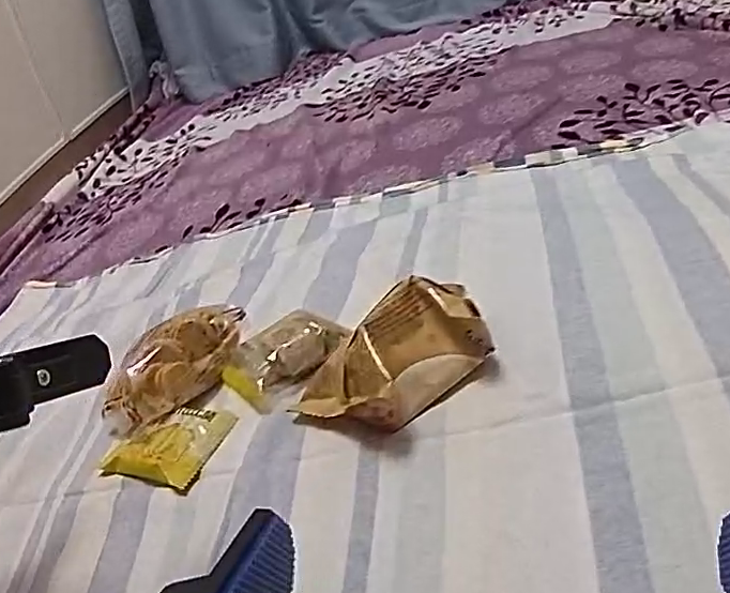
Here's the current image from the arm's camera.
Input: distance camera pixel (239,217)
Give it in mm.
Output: 850 millimeters.
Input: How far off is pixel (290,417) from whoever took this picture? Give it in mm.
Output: 337 millimeters.
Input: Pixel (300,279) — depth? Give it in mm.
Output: 481 millimeters.
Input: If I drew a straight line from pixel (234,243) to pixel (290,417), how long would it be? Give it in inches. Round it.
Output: 18 inches.
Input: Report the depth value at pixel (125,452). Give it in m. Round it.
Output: 0.35 meters.
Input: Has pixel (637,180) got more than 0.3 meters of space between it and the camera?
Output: Yes.
